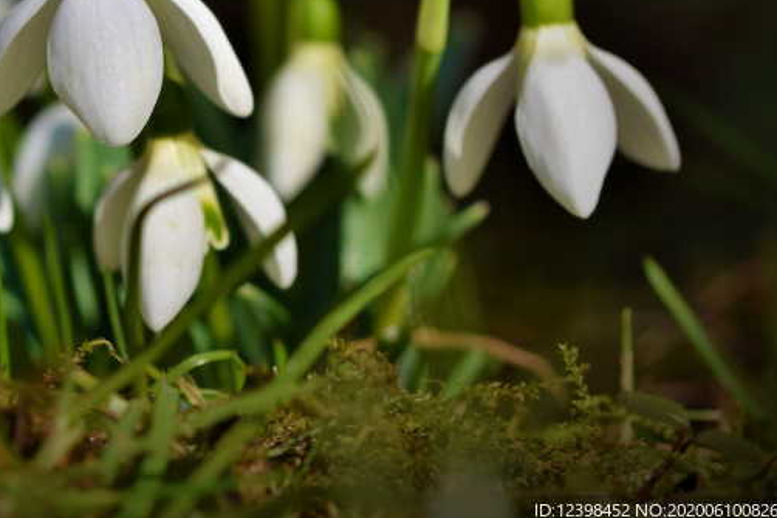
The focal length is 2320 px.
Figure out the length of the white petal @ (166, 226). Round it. It's about 2 cm long.
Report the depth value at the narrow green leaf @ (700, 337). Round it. 28 cm from the camera.
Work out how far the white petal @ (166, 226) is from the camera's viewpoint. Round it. I'd estimate 26 cm.
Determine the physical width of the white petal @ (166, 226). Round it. Close to 1 cm.
